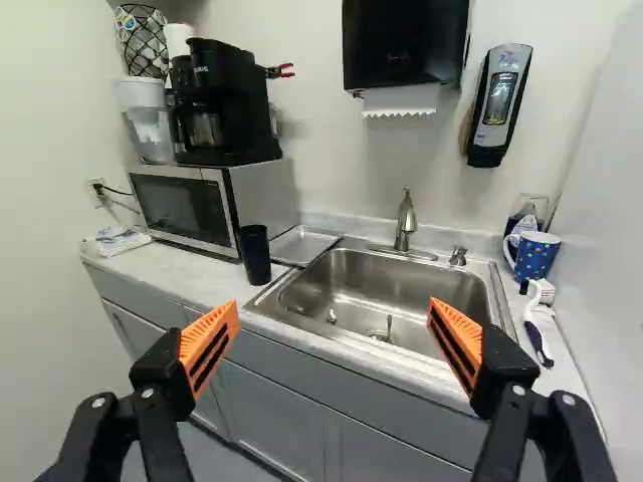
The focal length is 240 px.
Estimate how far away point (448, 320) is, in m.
0.145
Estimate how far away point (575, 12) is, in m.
0.507
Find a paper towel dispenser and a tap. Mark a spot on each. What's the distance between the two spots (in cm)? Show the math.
Paper towel dispenser: pixel (403, 42), depth: about 52.3 cm
Tap: pixel (407, 221), depth: about 62.6 cm
Offset across the image: about 39.3 cm
Depth offset = 62.6 - 52.3 = 10.3 cm
Distance = sqrt(offset across the image^2 + depth offset^2) = sqrt(39.3^2 + 10.3^2) = 40.6 cm
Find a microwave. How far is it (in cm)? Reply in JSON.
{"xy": [197, 208], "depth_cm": 74.1}
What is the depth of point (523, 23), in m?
0.558
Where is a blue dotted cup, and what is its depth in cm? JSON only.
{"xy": [539, 246], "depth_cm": 59.1}
